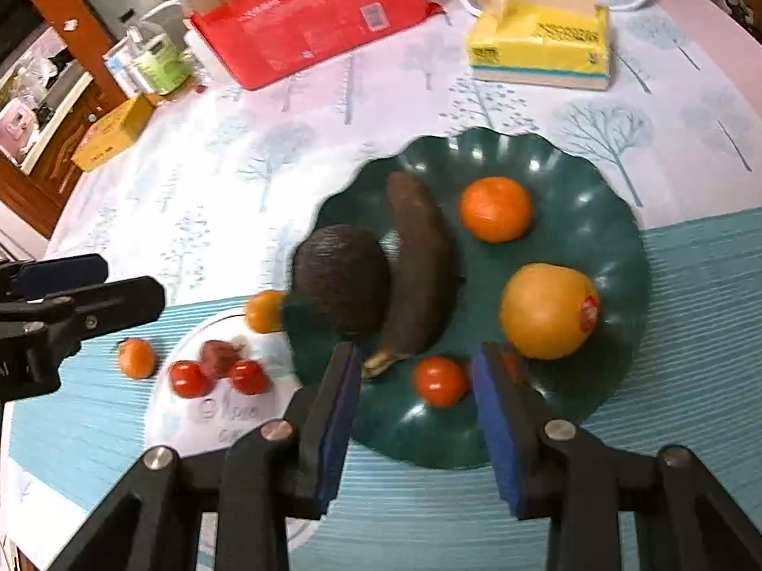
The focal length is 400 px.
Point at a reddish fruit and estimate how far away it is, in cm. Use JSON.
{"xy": [247, 376], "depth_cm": 25.5}
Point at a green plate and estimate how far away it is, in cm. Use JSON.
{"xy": [585, 227], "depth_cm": 24.9}
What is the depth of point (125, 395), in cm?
29.9
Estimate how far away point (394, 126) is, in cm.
37.5
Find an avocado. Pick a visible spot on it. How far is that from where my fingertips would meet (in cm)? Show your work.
Where the fingertips would meet: pixel (419, 359), depth ~ 12.9 cm
Avocado: pixel (339, 266), depth ~ 23.7 cm
Forward = object depth - fingertip depth = 23.7 - 12.9 = 10.8 cm
Right of the fingertips ~ -4.7 cm
Down from the fingertips ~ -2.6 cm
Straight-line distance = sqrt(forward**2 + right**2 + down**2) = sqrt(10.8**2 + (-4.7)**2 + (-2.6)**2) = 12.1 cm
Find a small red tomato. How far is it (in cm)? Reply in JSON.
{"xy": [188, 382], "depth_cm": 26.0}
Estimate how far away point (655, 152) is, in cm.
28.1
